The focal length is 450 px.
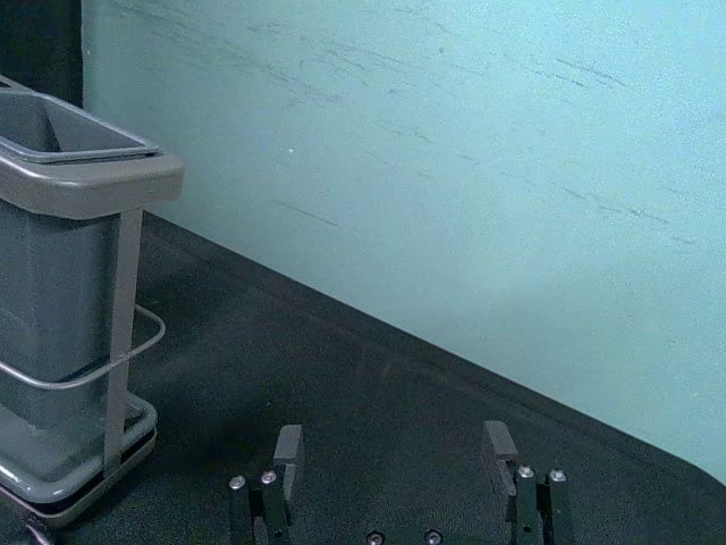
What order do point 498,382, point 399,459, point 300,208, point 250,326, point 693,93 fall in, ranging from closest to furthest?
1. point 399,459
2. point 250,326
3. point 498,382
4. point 693,93
5. point 300,208

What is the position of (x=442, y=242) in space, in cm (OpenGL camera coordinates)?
(12.6, 4.8, -69.8)

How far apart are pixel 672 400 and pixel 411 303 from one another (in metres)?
0.423

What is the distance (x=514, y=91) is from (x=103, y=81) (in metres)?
0.691

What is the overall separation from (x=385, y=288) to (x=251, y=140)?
0.331 meters

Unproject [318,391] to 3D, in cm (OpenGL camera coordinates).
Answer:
(-3.5, -9.4, -35.7)

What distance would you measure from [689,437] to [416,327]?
17.78 inches

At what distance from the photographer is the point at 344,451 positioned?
0.323 m

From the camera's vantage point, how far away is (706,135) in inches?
21.48

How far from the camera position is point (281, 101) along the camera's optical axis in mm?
695

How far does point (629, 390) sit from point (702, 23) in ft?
1.650

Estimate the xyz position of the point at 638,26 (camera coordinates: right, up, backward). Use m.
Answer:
(0.329, 0.295, -0.528)

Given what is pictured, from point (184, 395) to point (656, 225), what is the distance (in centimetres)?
61.4

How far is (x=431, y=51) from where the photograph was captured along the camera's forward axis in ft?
1.990

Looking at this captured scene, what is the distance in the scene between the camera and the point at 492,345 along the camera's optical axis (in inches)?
28.88

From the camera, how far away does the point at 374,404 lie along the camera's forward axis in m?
0.364

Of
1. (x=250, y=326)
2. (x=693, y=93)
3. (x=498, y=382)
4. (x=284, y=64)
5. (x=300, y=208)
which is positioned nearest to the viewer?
(x=250, y=326)

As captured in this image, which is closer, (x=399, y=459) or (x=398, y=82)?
(x=399, y=459)

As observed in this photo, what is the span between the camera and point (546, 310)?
686 mm

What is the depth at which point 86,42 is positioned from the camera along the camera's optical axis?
0.762 metres

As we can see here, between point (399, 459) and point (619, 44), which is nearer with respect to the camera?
point (399, 459)

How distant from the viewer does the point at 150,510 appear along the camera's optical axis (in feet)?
0.813

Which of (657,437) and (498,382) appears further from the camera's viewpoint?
(657,437)
